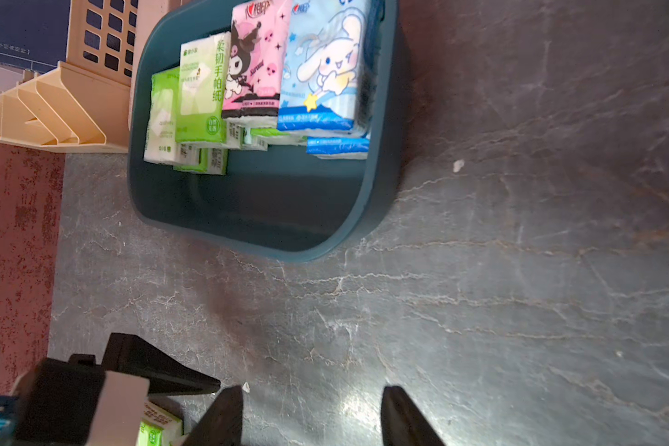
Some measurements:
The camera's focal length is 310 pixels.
Q: lateral offset of the dark teal storage box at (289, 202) from the end effector's fingertips. Use cm. Reply in plain English.
It's 1.6cm to the left.
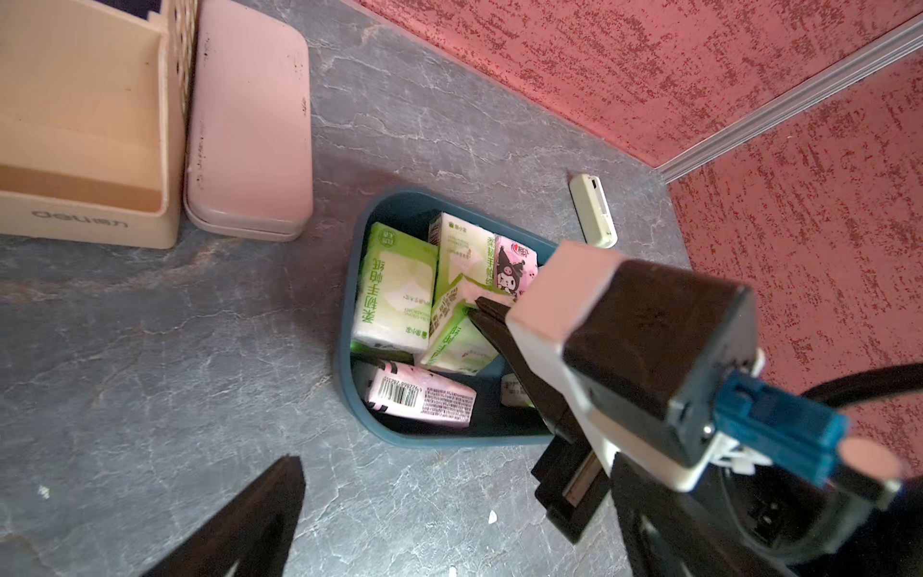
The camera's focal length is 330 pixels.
Q: lateral offset of the pink case at (248, 155) from the end effector's fingertips. Use cm. Reply in plain English.
It's 13.6cm to the left.
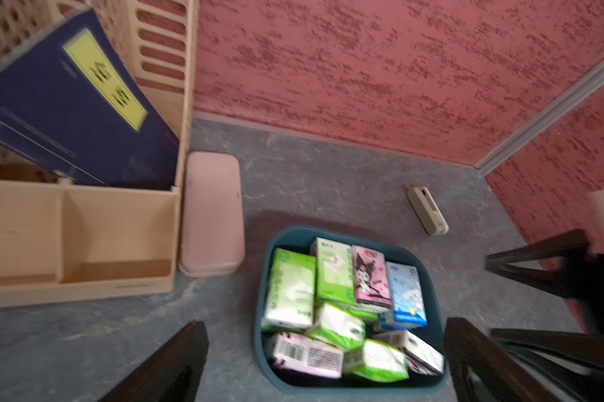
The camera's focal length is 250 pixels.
Q: lateral offset of the green packet at (377, 362) from the end effector's fingertips. Use cm. Reply in plain English.
It's 5.2cm to the right.
